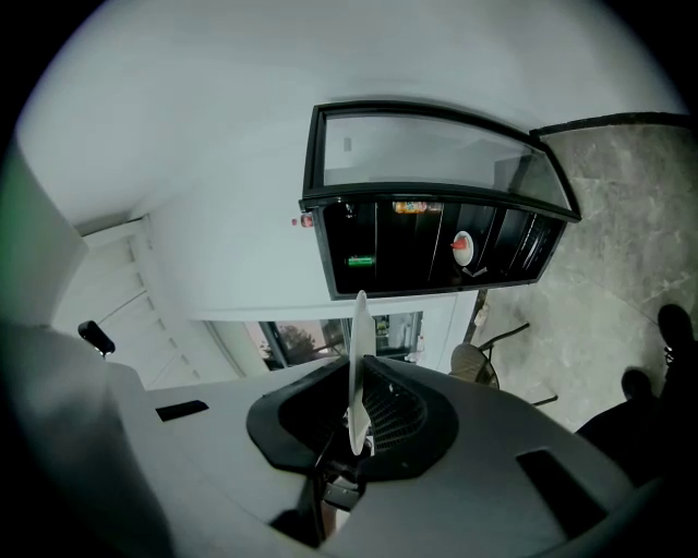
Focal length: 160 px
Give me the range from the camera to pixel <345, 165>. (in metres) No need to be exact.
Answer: 0.37 m
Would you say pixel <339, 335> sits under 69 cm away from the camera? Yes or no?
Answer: No
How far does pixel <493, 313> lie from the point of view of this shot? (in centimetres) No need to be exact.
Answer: 94 cm
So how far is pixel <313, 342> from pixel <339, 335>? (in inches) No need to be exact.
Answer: 12 in
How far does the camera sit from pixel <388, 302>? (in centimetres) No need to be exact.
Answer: 101 cm
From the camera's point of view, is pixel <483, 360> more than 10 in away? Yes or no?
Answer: Yes
